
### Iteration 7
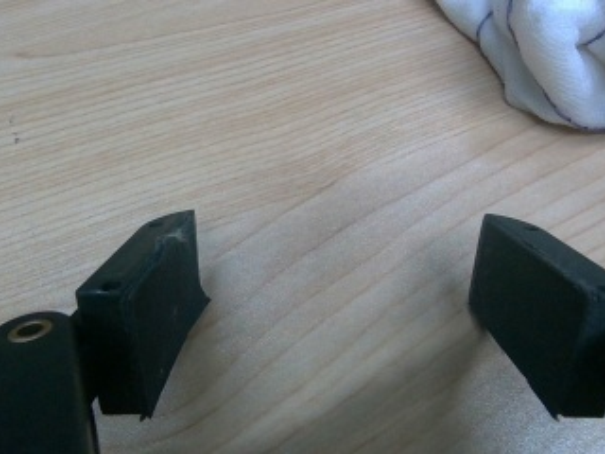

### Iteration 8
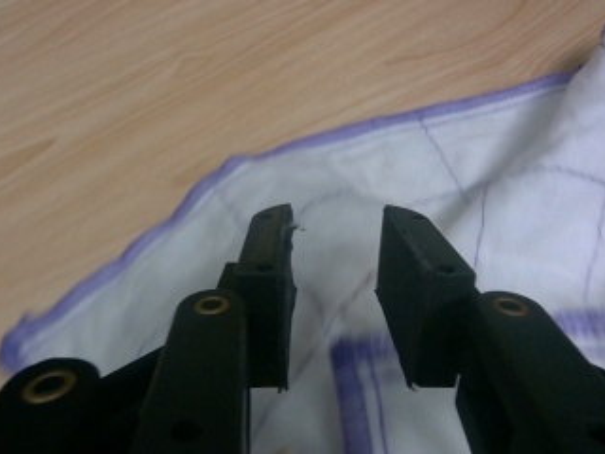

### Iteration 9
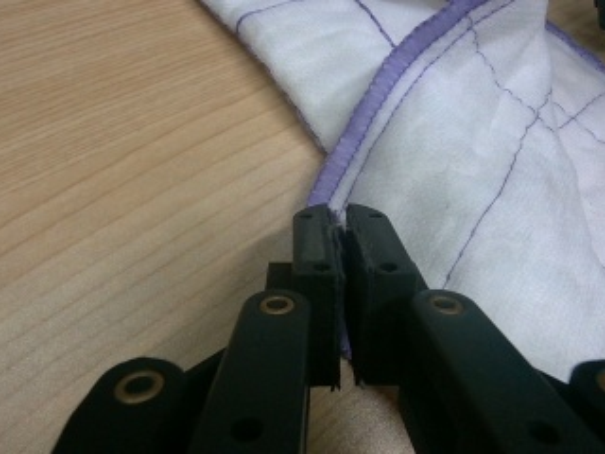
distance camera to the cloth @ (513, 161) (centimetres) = 11.7
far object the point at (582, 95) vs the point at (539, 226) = point at (582, 95)
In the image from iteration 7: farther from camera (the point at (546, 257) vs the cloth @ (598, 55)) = cloth @ (598, 55)
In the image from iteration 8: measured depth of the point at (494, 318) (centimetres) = 6.4
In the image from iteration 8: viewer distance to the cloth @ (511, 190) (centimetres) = 16.3
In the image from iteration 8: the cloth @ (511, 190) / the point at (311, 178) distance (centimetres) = 8.0
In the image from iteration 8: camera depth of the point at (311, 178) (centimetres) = 17.3
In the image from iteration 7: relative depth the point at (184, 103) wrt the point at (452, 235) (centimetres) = 2.2
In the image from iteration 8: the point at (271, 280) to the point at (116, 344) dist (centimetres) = 9.5
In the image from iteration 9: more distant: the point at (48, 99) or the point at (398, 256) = point at (48, 99)
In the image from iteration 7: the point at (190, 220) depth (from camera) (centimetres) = 8.7
